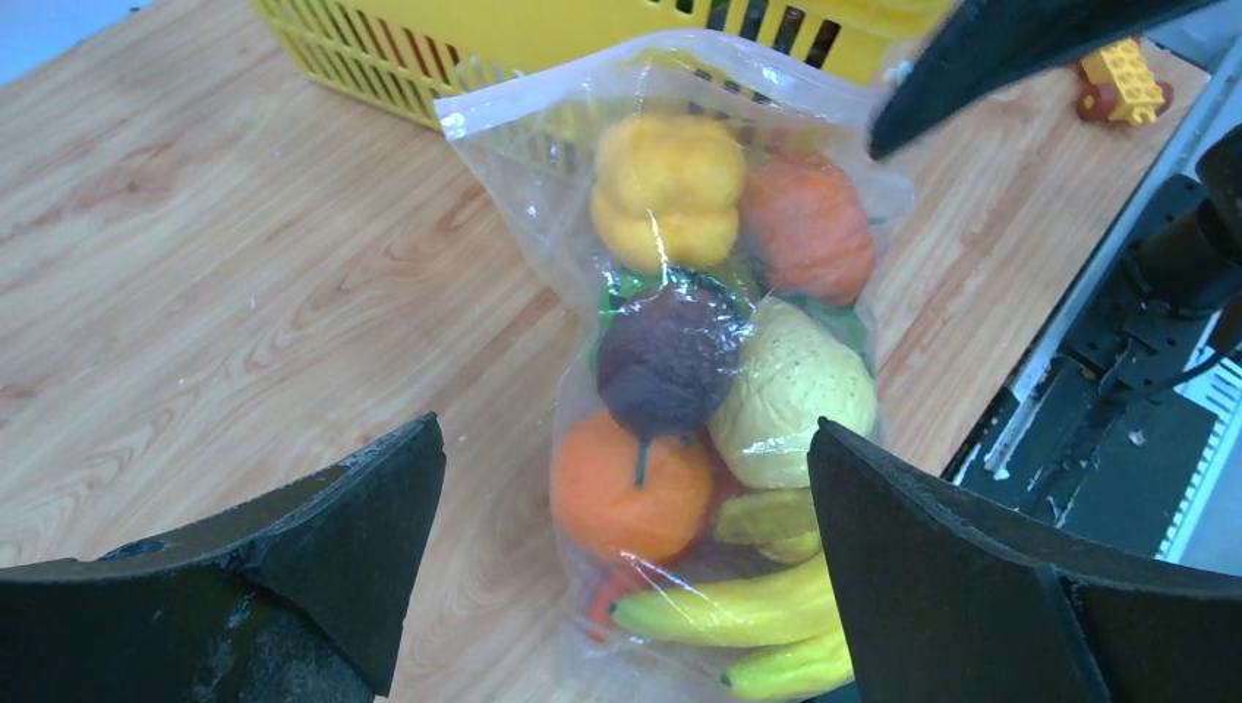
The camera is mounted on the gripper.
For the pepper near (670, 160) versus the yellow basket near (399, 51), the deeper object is the yellow basket.
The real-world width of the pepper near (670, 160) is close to 0.07 meters.
